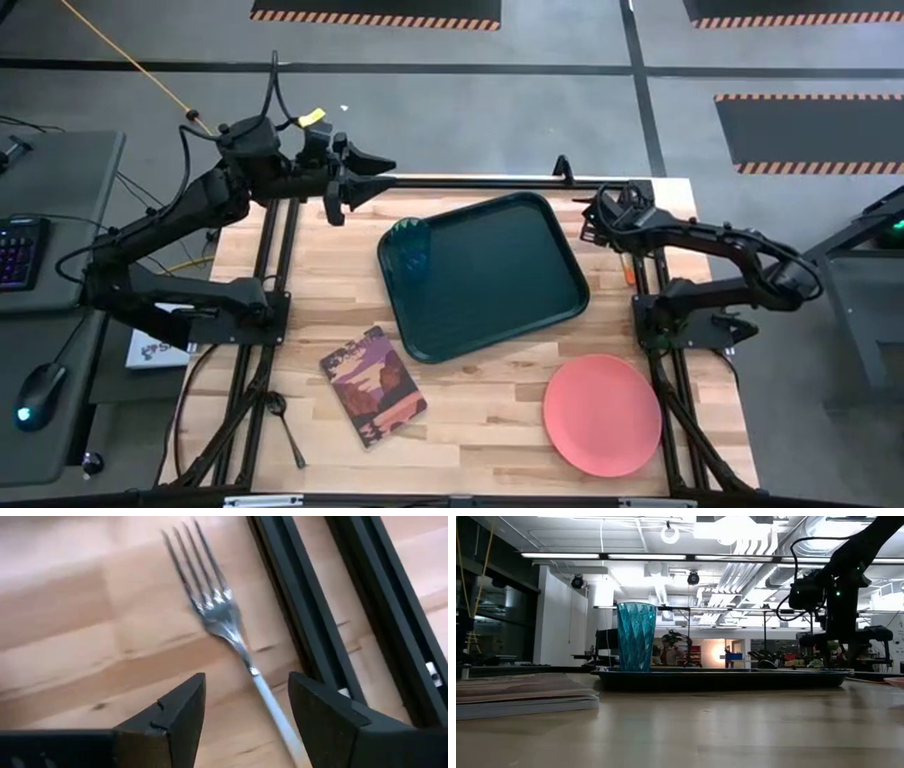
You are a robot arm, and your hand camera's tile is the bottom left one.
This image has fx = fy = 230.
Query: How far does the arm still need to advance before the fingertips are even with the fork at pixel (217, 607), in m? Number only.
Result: 0.042
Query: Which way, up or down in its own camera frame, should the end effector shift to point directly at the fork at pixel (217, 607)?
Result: up
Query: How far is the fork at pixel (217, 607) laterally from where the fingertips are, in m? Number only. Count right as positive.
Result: -0.017
